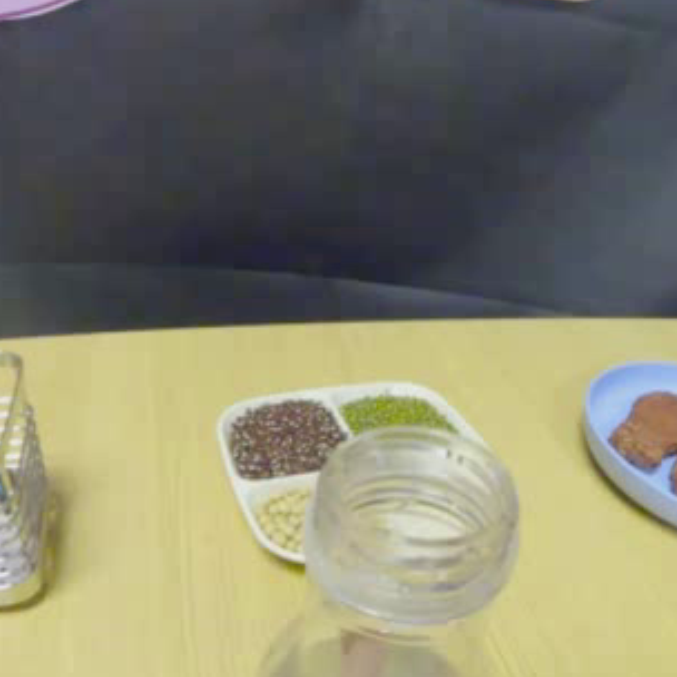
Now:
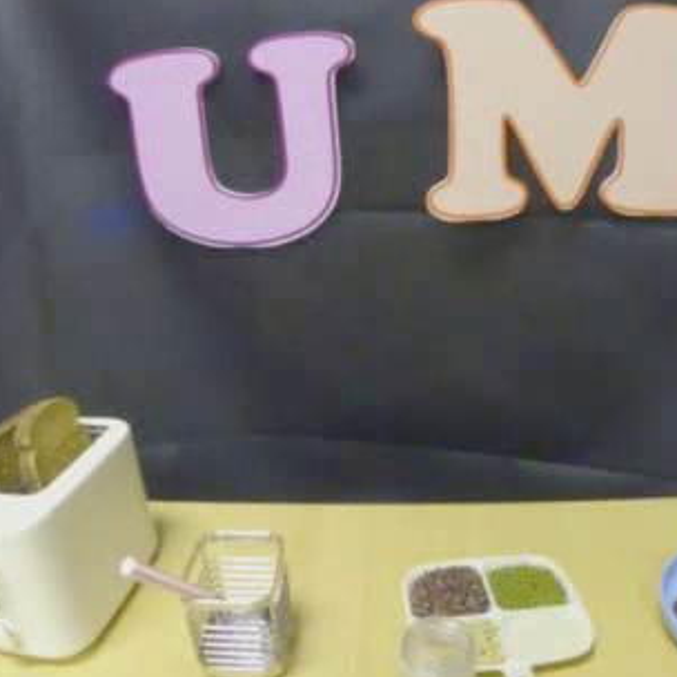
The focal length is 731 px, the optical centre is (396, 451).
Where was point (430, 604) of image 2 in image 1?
[264, 457]
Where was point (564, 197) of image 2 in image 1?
out of view
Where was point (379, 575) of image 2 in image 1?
[180, 419]
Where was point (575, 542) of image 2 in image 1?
[447, 366]
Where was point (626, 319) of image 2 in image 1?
[487, 111]
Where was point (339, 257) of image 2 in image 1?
[126, 30]
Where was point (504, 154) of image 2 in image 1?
out of view
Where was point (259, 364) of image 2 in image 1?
[8, 167]
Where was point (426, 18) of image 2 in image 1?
out of view
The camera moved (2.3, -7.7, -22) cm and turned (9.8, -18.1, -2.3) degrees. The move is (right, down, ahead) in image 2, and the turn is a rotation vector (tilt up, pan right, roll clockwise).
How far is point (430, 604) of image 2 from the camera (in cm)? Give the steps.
Same point in image 1: (264, 457)
Lens distortion: too large to triangulate
Depth by eye: about 59.4 cm
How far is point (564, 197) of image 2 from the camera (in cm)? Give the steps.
Same point in image 1: out of view, so can't triangulate
Depth by eye: about 78.0 cm
